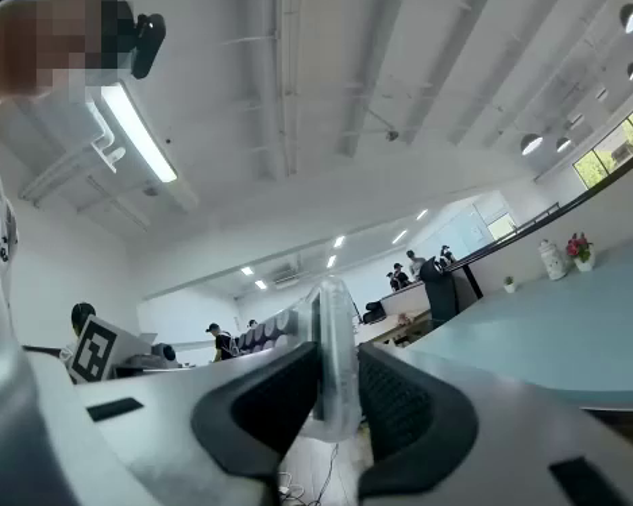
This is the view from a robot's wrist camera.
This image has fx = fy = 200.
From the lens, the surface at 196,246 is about 2791 millimetres away.
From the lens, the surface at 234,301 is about 6252 millimetres away.
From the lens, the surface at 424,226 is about 5001 millimetres away.
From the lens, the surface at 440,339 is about 778 millimetres away.
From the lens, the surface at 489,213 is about 4315 millimetres away.
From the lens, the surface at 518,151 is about 3827 millimetres away.
